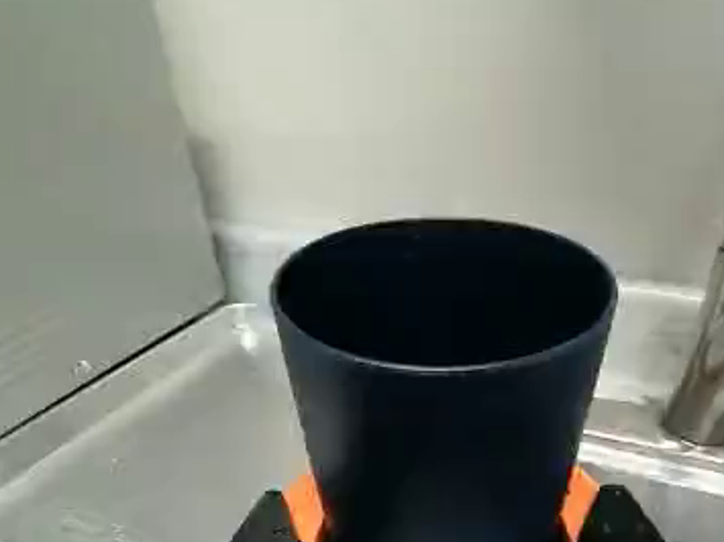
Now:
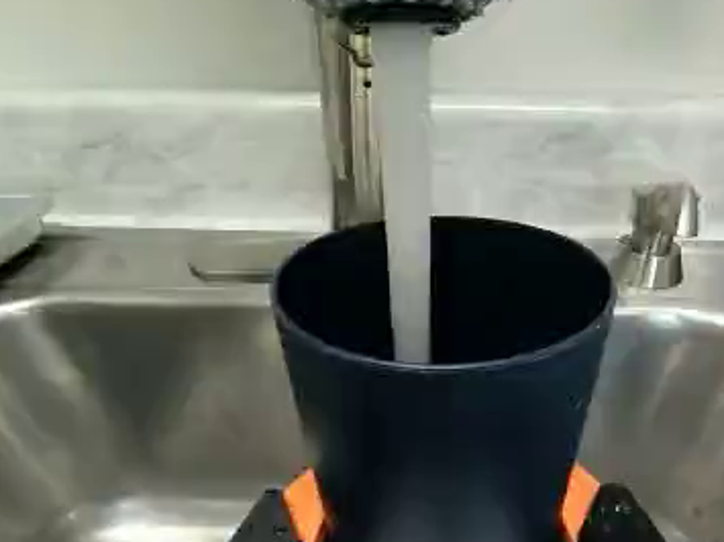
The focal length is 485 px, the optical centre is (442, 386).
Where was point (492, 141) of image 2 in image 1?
out of view
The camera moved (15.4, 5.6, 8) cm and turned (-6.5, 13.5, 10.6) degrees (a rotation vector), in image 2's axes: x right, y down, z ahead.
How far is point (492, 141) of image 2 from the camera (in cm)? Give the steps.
Same point in image 1: out of view, so can't triangulate
Depth by eye ≈ 36.7 cm
